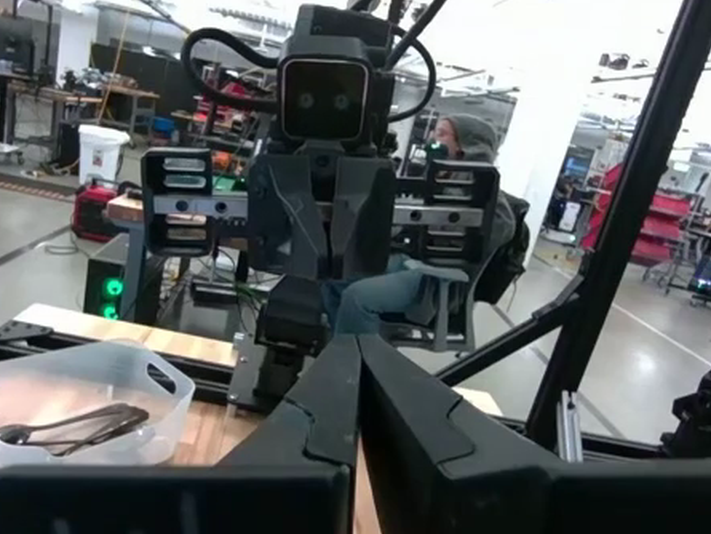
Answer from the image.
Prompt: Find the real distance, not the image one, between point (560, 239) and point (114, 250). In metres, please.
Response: In the real scene, point (560, 239) and point (114, 250) are separated by 4.50 metres, point to point.

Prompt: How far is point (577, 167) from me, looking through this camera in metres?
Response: Point (577, 167) sits 5.42 metres from the camera.

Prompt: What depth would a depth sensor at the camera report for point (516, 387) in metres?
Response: The distance from the camera to point (516, 387) is 2.87 metres.

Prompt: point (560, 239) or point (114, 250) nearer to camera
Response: Of point (560, 239) and point (114, 250), the camera is closer to point (114, 250).

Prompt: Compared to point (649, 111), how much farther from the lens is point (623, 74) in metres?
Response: Relative to point (649, 111), point (623, 74) is further back by 4.42 metres.

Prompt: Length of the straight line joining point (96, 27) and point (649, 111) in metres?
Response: Between point (96, 27) and point (649, 111), the distance is 5.30 metres.

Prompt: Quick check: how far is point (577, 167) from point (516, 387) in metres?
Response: Measured in 3D, the distance from point (577, 167) to point (516, 387) is 3.33 metres.

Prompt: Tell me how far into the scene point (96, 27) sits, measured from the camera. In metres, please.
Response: Along the camera's viewing axis, point (96, 27) is 4.64 metres out.

